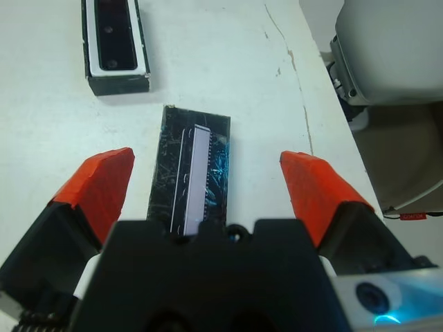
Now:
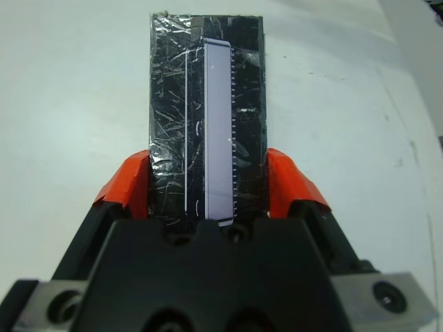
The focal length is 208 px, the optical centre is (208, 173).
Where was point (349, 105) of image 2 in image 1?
[232, 33]
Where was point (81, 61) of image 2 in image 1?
out of view
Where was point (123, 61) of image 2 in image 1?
[12, 50]
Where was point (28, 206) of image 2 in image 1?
out of view
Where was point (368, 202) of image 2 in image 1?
[253, 112]
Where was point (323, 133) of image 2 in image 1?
[211, 65]
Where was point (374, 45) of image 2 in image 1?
out of view
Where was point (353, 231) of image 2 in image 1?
[243, 137]
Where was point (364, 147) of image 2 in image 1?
[247, 68]
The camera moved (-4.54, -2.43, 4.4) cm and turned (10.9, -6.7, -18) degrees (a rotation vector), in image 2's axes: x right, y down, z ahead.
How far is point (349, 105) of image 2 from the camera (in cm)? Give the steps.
Same point in image 1: (232, 33)
Lens distortion: small
Without the rotation = (232, 33) rotated by (-10.9, 6.7, 18) degrees = (287, 97)
Disparity in x = 287 − 349 = -62 px
Pixels from centre = 287 − 208 = 79 px
Depth = (focal length × move right − pixels from centre × move ahead) ÷ disparity = (208 × (-4.54) − 79 × 4.4) ÷ (-62) = (-944.32 − 347.6) ÷ (-62) = -1291.92 ÷ (-62) = 20.8 cm
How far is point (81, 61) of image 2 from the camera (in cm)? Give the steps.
Same point in image 1: out of view, so can't triangulate
Depth ≈ 17.5 cm
